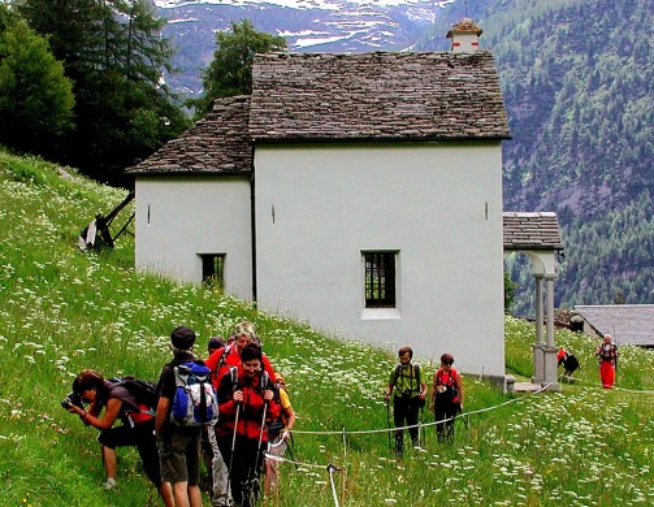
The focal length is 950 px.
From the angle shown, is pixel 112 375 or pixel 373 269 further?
pixel 373 269

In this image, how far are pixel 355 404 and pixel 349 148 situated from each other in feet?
32.2

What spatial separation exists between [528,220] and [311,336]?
25.2 feet

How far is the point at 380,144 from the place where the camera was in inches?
892

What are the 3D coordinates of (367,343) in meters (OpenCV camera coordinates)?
(0.94, 2.10, 21.96)

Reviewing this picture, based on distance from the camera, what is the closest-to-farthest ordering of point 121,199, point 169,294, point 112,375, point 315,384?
point 112,375
point 315,384
point 169,294
point 121,199

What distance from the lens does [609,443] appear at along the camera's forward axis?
1608cm

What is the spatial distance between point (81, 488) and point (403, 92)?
17284 mm

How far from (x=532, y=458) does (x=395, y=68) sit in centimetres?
1305

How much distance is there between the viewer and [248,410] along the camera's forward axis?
340 inches

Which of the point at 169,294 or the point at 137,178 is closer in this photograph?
the point at 169,294

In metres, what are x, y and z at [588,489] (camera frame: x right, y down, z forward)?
(3.64, 3.28, 13.04)

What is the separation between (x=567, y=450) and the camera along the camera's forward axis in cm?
1461

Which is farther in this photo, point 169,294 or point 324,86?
point 324,86

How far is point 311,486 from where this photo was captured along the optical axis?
921 cm

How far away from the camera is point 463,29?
2667 cm

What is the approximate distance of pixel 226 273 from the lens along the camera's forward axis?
80.9 feet

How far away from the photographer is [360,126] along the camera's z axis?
22712 millimetres

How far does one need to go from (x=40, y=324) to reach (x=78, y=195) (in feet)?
75.6

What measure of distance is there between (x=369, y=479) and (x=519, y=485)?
300 centimetres

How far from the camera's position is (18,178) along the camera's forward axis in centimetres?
3328

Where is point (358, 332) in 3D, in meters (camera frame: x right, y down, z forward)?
(0.75, 1.88, 22.55)

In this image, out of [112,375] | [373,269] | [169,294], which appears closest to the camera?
[112,375]
